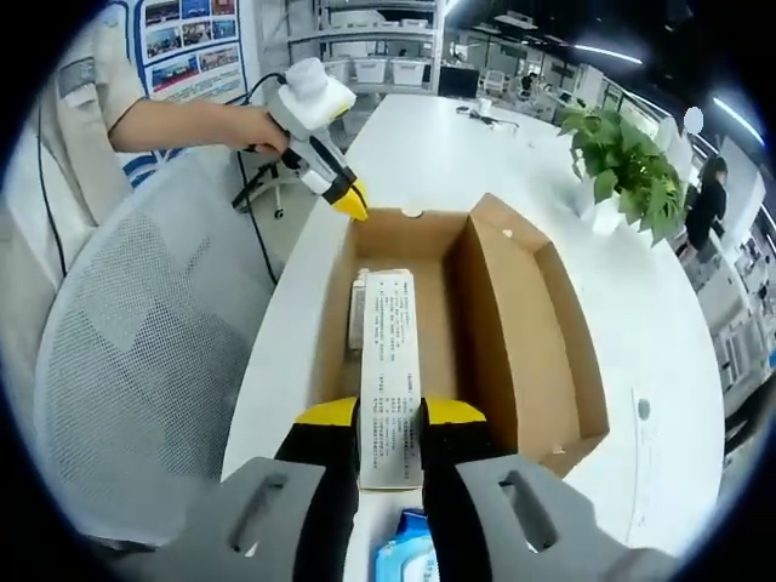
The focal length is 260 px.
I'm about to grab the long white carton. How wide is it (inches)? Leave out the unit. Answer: 1
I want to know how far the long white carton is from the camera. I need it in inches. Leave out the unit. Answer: 5
